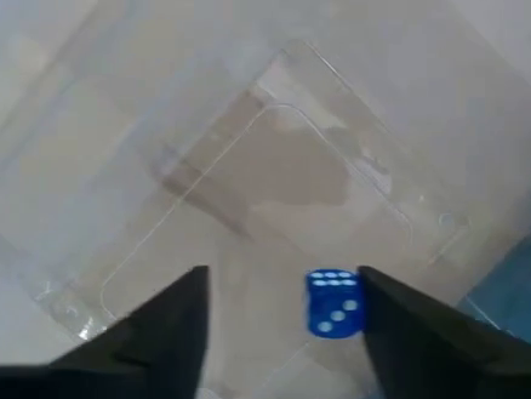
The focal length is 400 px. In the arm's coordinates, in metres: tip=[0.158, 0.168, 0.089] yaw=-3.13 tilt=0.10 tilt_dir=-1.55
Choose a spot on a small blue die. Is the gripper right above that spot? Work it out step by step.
Small blue die: pixel (337, 319)
Going straight down, the gripper lands at: (271, 201)
Gap right in the image ≈ 0.011 m
Gap up in the image ≈ -0.003 m
Image right, in the arm's axes = (cos(yaw), sin(yaw)) = (cos(-3.13), sin(-3.13)) = (-1.000, -0.012)
Image up, in the arm's axes = (-sin(yaw), cos(yaw)) = (0.012, -1.000)
Move = gap right * image right + gap up * image up = 0.011 * (-1.000, -0.012) + (-0.003) * (0.012, -1.000) = (-0.011, 0.003) m
Target = tip + move = (0.158, 0.168) + (-0.011, 0.003) = (0.147, 0.171) m
Length of the move = sqrt((-0.011)^2 + 0.003^2) = 0.011 m
Lined up (within 0.02 m)? 0.011 < 0.02, so yes
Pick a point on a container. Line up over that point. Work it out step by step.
Container: pixel (267, 140)
Going straight down, the gripper lands at: (271, 201)
Gap right in the image ≈ -0.003 m
Gap up in the image ≈ 0.033 m
Image right, in the arm's axes = (cos(yaw), sin(yaw)) = (cos(-3.13), sin(-3.13)) = (-1.000, -0.012)
Image up, in the arm's axes = (-sin(yaw), cos(yaw)) = (0.012, -1.000)
Move = gap right * image right + gap up * image up = -0.003 * (-1.000, -0.012) + 0.033 * (0.012, -1.000) = (0.003, -0.033) m
Target = tip + move = (0.158, 0.168) + (0.003, -0.033) = (0.161, 0.135) m
Length of the move = sqrt(0.003^2 + (-0.033)^2) = 0.033 m
Already lined up (within 0.02 m)? 0.033 >= 0.02, so no
